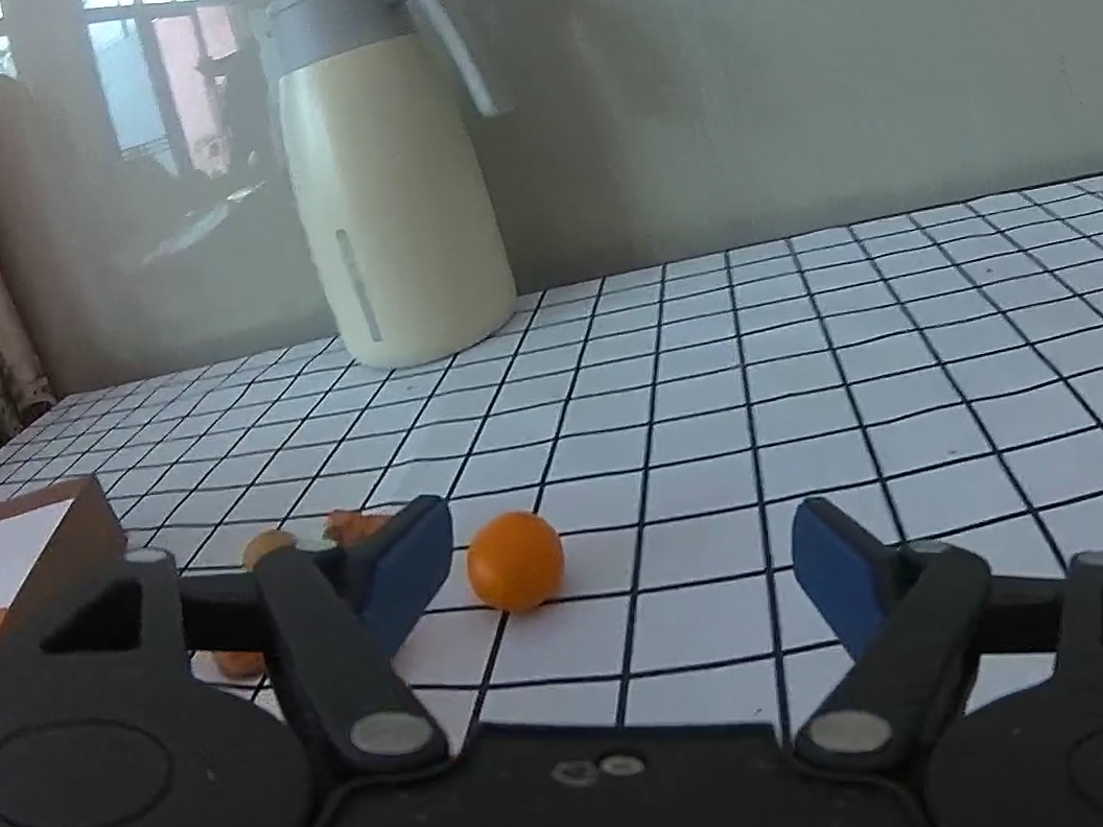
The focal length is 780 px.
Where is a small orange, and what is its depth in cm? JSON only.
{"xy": [517, 563], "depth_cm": 25.6}
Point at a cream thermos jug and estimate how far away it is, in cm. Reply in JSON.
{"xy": [390, 190], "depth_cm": 48.4}
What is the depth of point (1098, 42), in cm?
52.5
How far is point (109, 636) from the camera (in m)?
0.070
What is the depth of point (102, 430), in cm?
56.2
